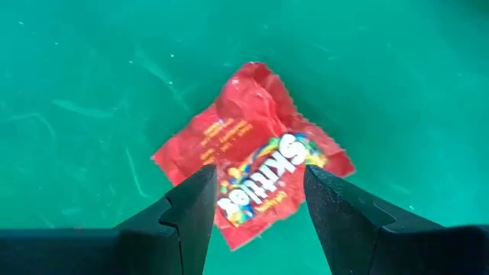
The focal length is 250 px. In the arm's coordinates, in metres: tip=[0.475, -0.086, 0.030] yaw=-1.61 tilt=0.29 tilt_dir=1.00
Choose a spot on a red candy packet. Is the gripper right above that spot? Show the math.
Red candy packet: pixel (250, 134)
Spot straight below the gripper: (272, 165)
Gap right in the image ≈ -0.012 m
Gap up in the image ≈ 0.016 m
Image right, in the arm's axes = (cos(yaw), sin(yaw)) = (cos(-1.61), sin(-1.61)) = (-0.039, -0.999)
Image up, in the arm's axes = (-sin(yaw), cos(yaw)) = (0.999, -0.039)
Move = gap right * image right + gap up * image up = -0.012 * (-0.039, -0.999) + 0.016 * (0.999, -0.039) = (0.016, 0.011) m
New position = tip + move = (0.475, -0.086) + (0.016, 0.011) = (0.491, -0.075) m
Distance to move = sqrt(0.016^2 + 0.011^2) = 0.019 m
Lined up (within 0.02 m)? 0.019 < 0.02, so yes
